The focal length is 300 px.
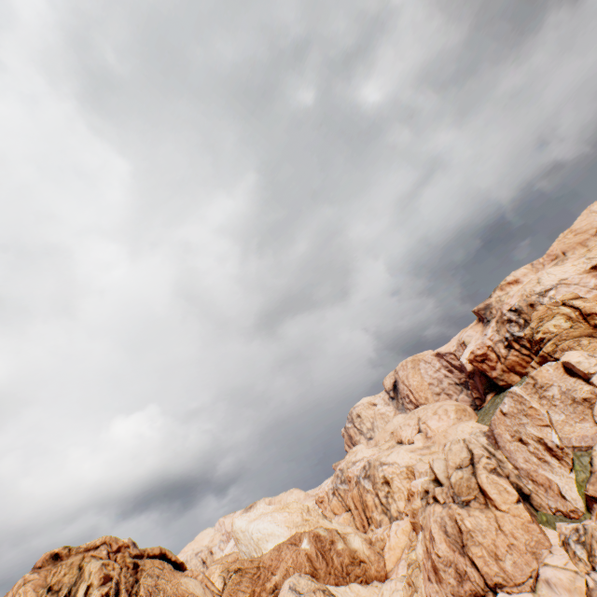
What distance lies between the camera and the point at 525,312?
69000 millimetres

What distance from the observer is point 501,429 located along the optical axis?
25.9 m

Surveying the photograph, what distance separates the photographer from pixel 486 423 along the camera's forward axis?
68.6 metres

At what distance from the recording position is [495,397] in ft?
252

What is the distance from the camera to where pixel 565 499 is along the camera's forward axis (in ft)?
67.5

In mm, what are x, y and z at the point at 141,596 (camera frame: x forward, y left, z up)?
(32156, 16932, -32106)

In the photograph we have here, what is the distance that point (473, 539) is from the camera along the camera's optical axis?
22953 mm

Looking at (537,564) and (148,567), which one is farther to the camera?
(148,567)

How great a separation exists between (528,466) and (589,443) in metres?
4.41

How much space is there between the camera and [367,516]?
6725 centimetres

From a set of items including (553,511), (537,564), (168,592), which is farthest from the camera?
(168,592)

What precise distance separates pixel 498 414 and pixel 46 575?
4859cm

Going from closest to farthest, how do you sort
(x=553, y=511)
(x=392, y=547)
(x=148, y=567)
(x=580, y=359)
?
(x=553, y=511) → (x=580, y=359) → (x=148, y=567) → (x=392, y=547)

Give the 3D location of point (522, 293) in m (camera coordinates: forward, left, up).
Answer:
(71.19, -53.50, 1.22)

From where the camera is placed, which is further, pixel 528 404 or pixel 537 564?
pixel 528 404

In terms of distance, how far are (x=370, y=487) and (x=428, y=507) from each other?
4768 cm

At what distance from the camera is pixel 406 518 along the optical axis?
53.2m

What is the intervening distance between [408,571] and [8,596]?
130 feet

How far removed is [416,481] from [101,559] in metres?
47.5

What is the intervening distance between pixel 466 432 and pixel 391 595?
4241 cm

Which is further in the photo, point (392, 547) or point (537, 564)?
point (392, 547)

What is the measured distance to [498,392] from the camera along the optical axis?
78625 mm

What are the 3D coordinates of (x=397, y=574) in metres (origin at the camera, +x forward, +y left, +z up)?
(45.56, -15.16, -42.07)
